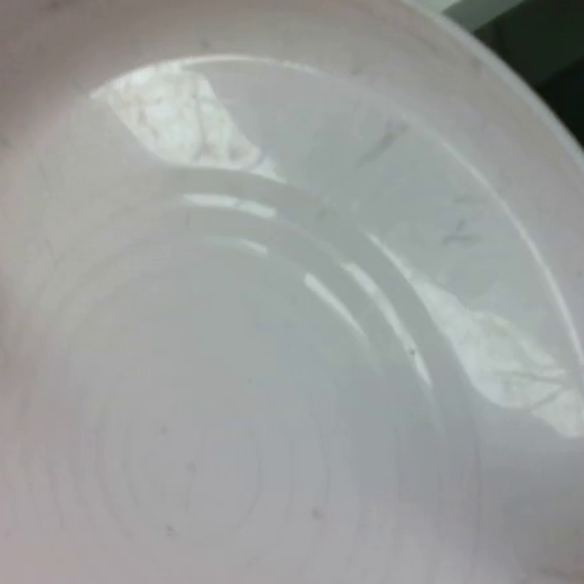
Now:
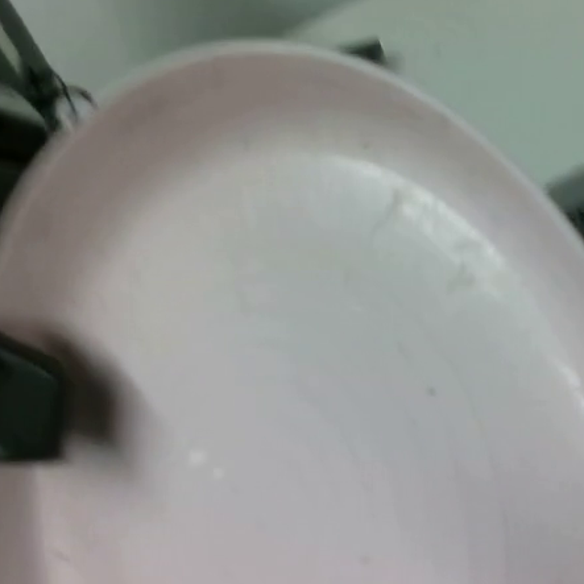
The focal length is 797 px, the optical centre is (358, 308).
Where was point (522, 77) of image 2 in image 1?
out of view
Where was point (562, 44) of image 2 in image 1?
out of view
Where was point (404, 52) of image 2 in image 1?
out of view
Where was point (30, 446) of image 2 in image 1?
out of view
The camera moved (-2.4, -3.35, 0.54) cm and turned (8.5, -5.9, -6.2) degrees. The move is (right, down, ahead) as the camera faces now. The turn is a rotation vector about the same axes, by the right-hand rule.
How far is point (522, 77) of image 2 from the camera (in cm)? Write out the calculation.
Same point in image 1: out of view, so can't triangulate
Estimated depth ≈ 86.9 cm
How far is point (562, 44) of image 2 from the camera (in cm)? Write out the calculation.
Same point in image 1: out of view, so can't triangulate
Estimated depth ≈ 88.7 cm
